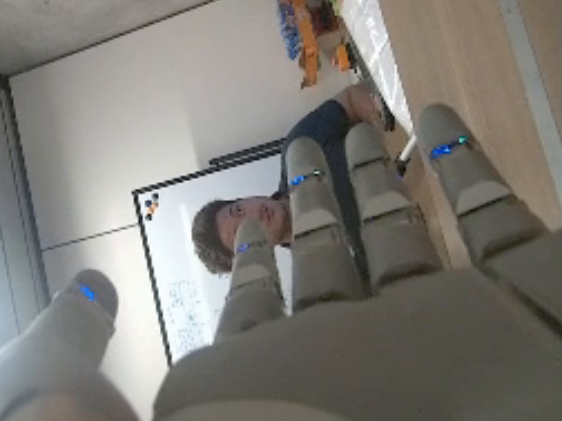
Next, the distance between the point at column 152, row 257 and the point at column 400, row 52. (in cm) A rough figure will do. 172 cm.
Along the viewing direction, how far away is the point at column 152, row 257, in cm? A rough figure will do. 204 cm.
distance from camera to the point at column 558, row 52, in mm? 227 mm.
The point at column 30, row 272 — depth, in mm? 2232 mm.
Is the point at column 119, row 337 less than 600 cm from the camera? Yep.
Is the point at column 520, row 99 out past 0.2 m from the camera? Yep.
